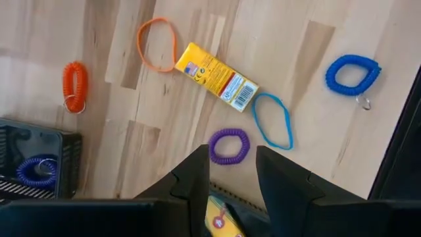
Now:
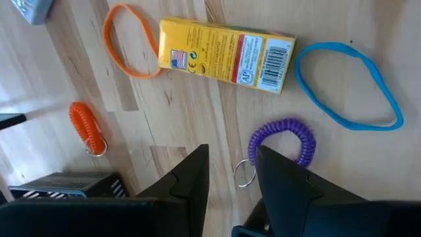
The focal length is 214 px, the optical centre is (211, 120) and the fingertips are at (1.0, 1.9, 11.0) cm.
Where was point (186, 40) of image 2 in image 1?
[202, 60]
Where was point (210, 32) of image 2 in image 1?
[217, 63]
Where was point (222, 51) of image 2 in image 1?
[220, 76]
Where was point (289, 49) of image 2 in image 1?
[254, 91]
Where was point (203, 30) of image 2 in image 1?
[214, 60]
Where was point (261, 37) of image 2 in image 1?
[243, 78]
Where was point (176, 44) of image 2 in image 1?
[194, 60]
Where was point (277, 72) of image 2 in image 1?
[244, 100]
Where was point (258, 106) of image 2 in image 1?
[225, 116]
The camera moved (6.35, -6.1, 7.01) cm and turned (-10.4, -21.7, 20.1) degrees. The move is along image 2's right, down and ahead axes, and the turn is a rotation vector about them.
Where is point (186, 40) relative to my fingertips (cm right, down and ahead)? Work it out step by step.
In image 1: (202, 60)
Lens distortion: small
Without the rotation = (202, 60) rotated by (10.4, 21.7, -20.1) degrees = (256, 5)
Parallax in x = 256 - 186 = 70 px
Pixels from centre = 256 - 211 = 45 px
Depth = (focal length × move right - pixels from centre × move ahead) / parallax = (214 × 6.35 - 45 × 7.01) / 70 = (1358.9 - 315.45) / 70 = 1043.45 / 70 = 14.9 cm
Right of the camera = (x - centre x) × depth / focal length = (186 - 211) × 14.9 / 214 = -1.7 cm
Down from the camera = (y - centre y) × depth / focal length = (40 - 120) × 14.9 / 214 = -5.6 cm
Offset = (right, down, depth) - fingertips = (-1.7, -5.6, 14.9) - (1.0, 1.9, 11.0) = (-2.7, -7.5, 3.9) cm
Is that point where the fingertips would close? no
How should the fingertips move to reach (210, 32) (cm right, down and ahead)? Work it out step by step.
In image 1: (217, 63)
Lens distortion: small
Without the rotation = (217, 63) rotated by (10.4, 21.7, -20.1) degrees = (274, 0)
Parallax in x = 274 - 210 = 64 px
Pixels from centre = 274 - 211 = 63 px
Depth = (focal length × move right - pixels from centre × move ahead) / parallax = (214 × 6.35 - 63 × 7.01) / 64 = (1358.9 - 441.63) / 64 = 917.27 / 64 = 14.3 cm
Right of the camera = (x - centre x) × depth / focal length = (210 - 211) × 14.3 / 214 = -0.1 cm
Down from the camera = (y - centre y) × depth / focal length = (32 - 120) × 14.3 / 214 = -5.9 cm
Offset = (right, down, depth) - fingertips = (-0.1, -5.9, 14.3) - (1.0, 1.9, 11.0) = (-1.1, -7.8, 3.3) cm
Is that point where the fingertips would close? no
